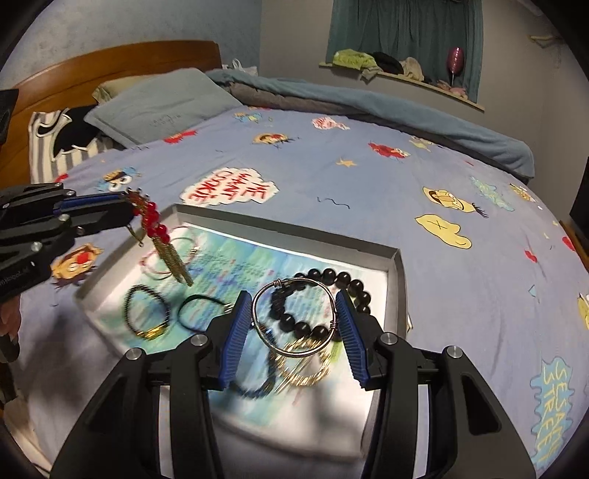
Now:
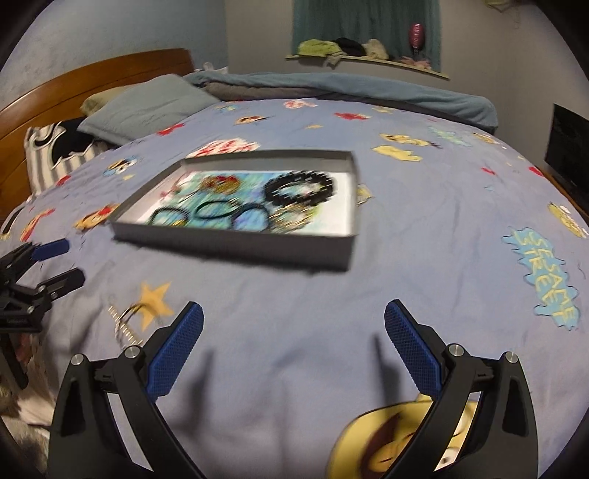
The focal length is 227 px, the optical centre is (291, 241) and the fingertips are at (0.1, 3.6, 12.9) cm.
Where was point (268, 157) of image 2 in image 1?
[284, 232]
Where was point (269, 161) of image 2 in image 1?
[284, 237]
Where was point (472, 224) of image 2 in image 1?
[508, 361]
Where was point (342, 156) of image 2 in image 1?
[385, 253]
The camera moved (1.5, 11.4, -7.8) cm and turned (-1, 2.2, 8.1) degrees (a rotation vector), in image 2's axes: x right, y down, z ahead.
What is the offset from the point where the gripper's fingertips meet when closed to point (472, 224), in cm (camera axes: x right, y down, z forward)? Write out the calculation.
In image 1: (508, 361)
Lens distortion: too large to triangulate
Depth by eye ≈ 20.9 cm
Right of the camera ≈ 21.8 cm
Down from the camera ≈ -2.1 cm
Offset = (right, down, depth) - fingertips = (21.8, -2.1, 20.9) - (0.1, 3.6, 12.9) = (21.7, -5.7, 8.0) cm
Would closing now pinch that exact spot? no
